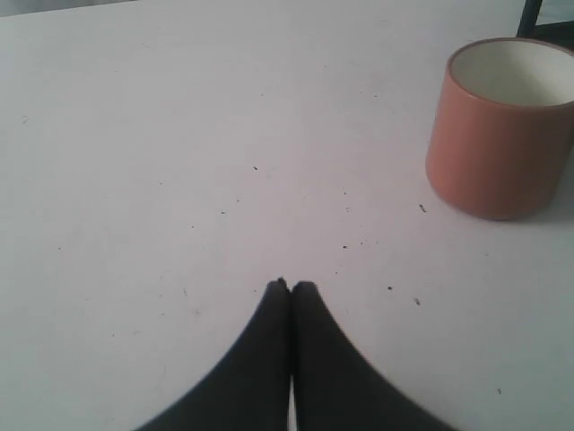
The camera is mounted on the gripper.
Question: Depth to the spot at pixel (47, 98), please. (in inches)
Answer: 18.2

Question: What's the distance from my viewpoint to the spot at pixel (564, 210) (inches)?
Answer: 11.2

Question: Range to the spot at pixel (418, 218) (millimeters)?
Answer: 291

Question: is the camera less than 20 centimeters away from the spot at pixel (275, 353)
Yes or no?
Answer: Yes

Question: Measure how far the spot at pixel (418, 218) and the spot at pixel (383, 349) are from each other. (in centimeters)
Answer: 9.7

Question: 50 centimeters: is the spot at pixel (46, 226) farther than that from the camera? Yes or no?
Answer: No

